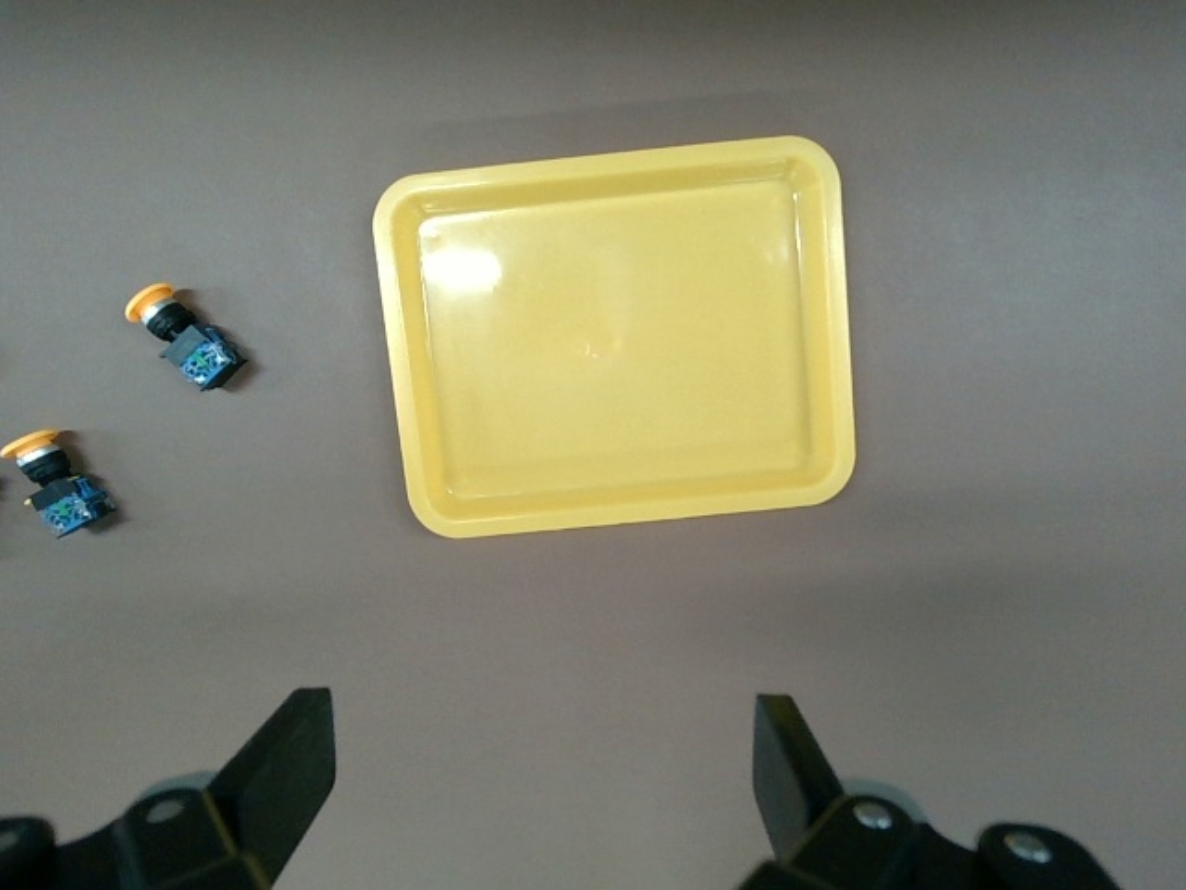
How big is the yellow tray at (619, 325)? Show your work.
Actual size ≈ 33.2 cm
Edge pixels: (392, 359), (846, 316)
Size in pixels = √((846 − 392)² + (359 − 316)²) = 456 px
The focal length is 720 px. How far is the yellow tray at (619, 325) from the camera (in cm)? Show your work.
Depth = focal length × actual size / size in pixels = 720 × 33.2 / 456 = 52.4 cm
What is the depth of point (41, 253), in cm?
54.6
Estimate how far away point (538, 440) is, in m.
0.556
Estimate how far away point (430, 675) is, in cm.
58.2
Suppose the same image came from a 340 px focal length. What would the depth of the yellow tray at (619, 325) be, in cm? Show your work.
Depth = focal length × actual size / size in pixels = 340 × 33.2 / 456 = 24.8 cm
